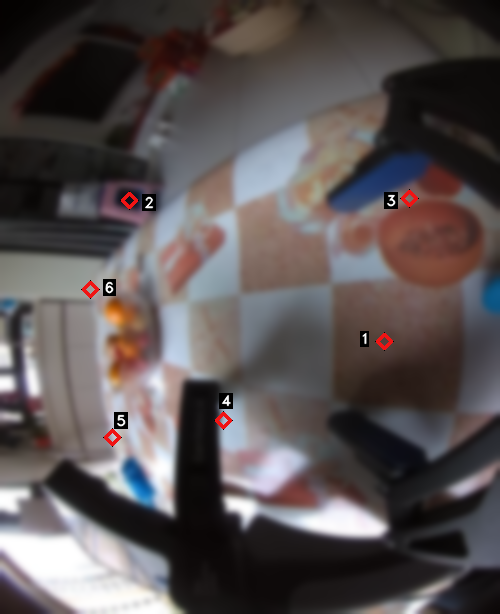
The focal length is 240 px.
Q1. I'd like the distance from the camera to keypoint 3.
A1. 8.5 centimetres

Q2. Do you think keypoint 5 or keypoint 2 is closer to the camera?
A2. keypoint 5

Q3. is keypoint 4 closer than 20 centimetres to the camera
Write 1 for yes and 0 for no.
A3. 1

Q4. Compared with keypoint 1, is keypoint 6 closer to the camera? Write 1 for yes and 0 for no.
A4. 0

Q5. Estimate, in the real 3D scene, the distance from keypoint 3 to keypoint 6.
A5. 158.7 centimetres

